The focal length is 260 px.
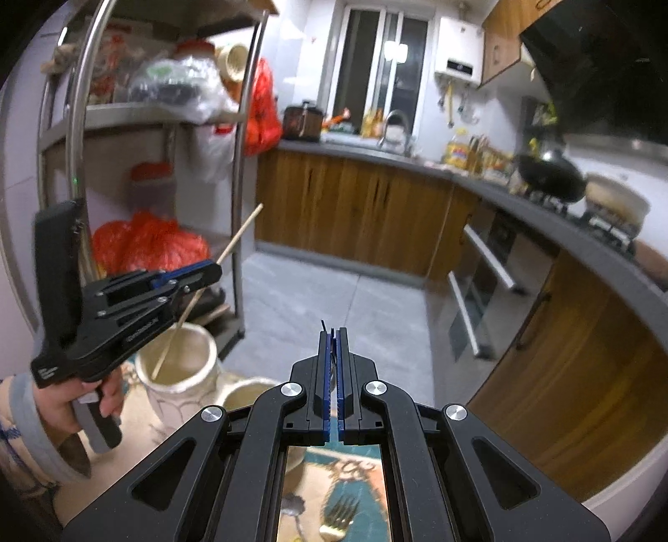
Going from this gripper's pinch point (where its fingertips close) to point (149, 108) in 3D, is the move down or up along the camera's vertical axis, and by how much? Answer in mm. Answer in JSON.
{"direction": "up", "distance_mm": 359}

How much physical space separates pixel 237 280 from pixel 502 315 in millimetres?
883

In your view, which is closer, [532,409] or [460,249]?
[532,409]

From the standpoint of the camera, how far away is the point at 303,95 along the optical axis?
1.560 meters

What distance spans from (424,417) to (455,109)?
6.801 feet

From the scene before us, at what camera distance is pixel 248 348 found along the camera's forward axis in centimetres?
102.0

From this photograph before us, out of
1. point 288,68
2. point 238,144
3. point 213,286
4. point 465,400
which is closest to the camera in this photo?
point 465,400

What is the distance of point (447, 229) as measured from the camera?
50.97 inches

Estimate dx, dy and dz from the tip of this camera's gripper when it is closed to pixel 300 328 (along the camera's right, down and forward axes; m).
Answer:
(-0.161, 0.211, 1.065)

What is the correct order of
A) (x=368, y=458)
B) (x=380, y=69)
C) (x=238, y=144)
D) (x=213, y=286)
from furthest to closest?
(x=380, y=69) > (x=213, y=286) > (x=238, y=144) > (x=368, y=458)

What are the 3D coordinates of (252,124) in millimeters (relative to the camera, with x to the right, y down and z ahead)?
(-425, -791, 1120)

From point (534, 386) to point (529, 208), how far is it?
0.390m

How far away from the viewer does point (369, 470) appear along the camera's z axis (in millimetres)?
230

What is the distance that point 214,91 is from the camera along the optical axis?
442 millimetres

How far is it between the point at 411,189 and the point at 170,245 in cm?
123.9

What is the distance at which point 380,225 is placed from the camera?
1.498m

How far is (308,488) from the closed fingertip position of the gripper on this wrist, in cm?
21.0

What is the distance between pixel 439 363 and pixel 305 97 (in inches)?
75.06

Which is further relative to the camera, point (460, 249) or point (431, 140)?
point (431, 140)

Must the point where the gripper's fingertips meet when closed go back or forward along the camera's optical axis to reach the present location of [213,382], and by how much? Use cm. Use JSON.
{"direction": "forward", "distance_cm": 6.4}

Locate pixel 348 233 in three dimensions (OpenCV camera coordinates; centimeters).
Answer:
(8.5, -26.3, 156.9)

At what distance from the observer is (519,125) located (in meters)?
1.179

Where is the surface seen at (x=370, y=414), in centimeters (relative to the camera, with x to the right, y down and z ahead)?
(1.1, 4.4, 7.2)

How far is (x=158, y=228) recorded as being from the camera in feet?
1.844

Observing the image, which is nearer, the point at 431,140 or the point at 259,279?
the point at 259,279

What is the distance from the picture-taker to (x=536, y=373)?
352 mm

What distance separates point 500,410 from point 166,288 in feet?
2.070
